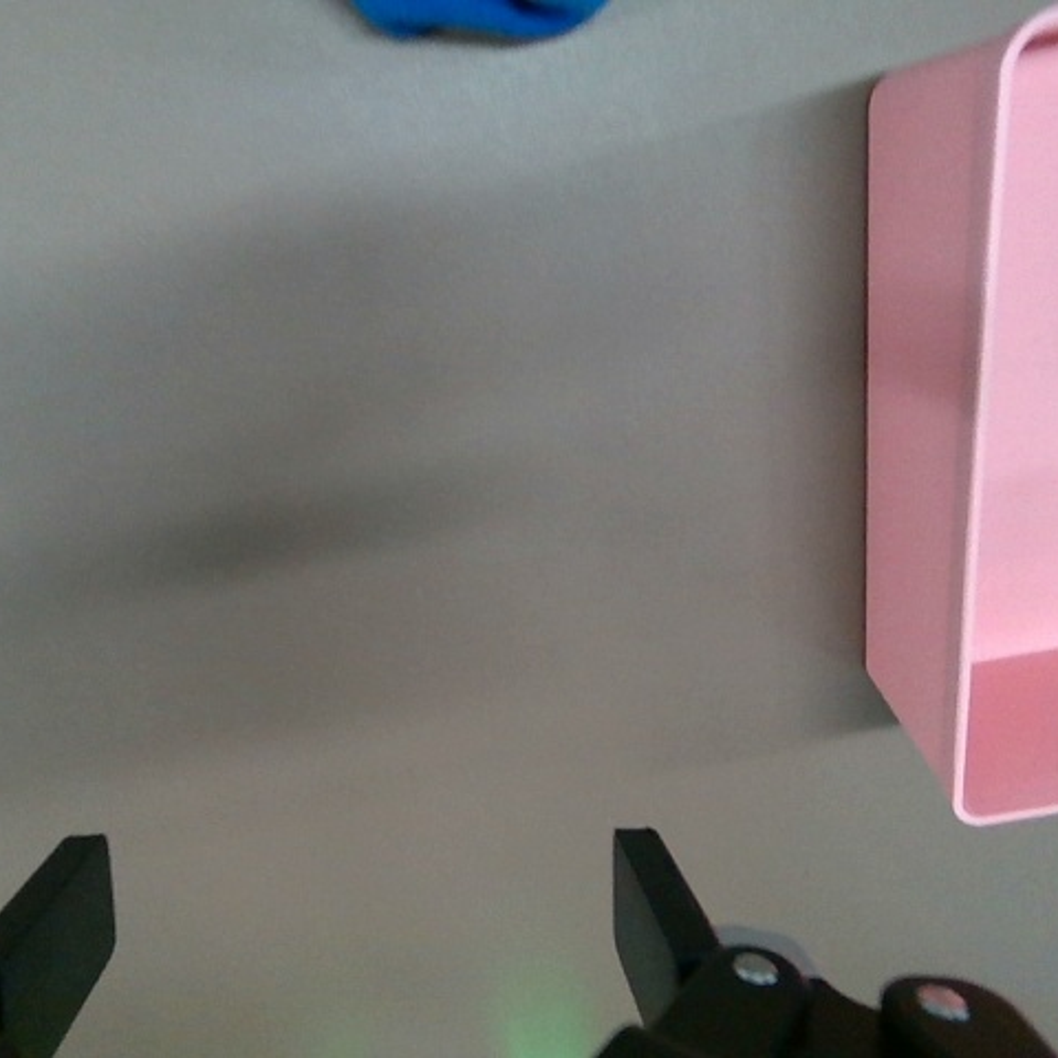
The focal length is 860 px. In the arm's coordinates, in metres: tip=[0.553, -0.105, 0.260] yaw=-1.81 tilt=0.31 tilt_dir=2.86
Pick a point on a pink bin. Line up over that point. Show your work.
Pink bin: at (1012, 441)
Going straight down, the gripper lands at: (400, 429)
Error right in the picture ≈ 0.296 m
Error up in the picture ≈ -0.008 m
Picture right, in the arm's axes = (cos(yaw), sin(yaw)) = (cos(-1.81), sin(-1.81)) = (-0.237, -0.972)
Picture up, in the arm's axes = (-sin(yaw), cos(yaw)) = (0.972, -0.237)
Move = error right * picture right + error up * picture up = 0.296 * (-0.237, -0.972) + (-0.008) * (0.972, -0.237) = (-0.078, -0.286) m
New position = tip + move = (0.553, -0.105) + (-0.078, -0.286) = (0.475, -0.391) m
Distance to move = sqrt((-0.078)^2 + (-0.286)^2) = 0.296 m
Lined up already (within 0.02 m)? 0.296 >= 0.02, so no
